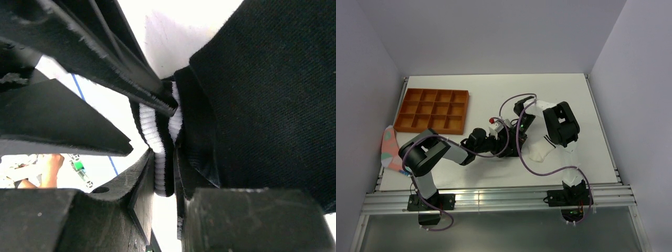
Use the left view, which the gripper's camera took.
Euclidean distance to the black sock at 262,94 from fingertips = 8.1 cm
